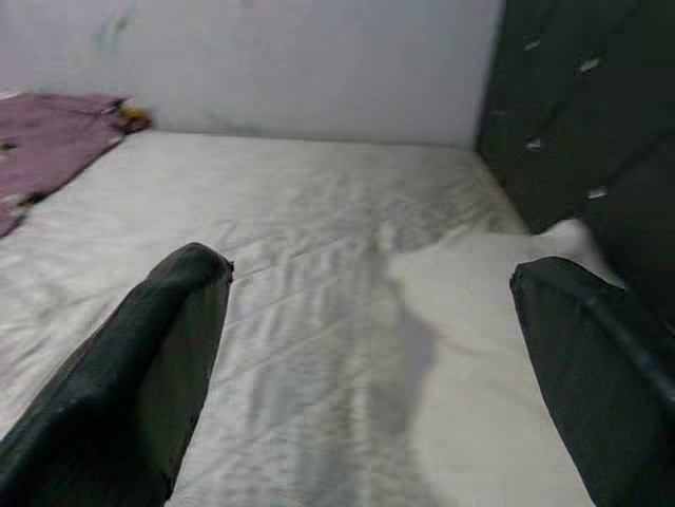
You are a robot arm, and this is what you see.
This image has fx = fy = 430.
camera-to-spot at pixel 102,243 distance ... 85 centimeters.
range to the spot at pixel 223,308 ... 10 centimeters.
the spot at pixel 85,191 depth value ... 102 centimeters.
less depth (the spot at pixel 372,475 vs the spot at pixel 31,277) ... The spot at pixel 372,475.
viewer distance to the spot at pixel 348,411 ... 56 centimeters.
lens-to-spot at pixel 413,472 distance ... 49 centimeters.
line length the spot at pixel 372,475 to the spot at pixel 85,191 ... 93 centimeters.
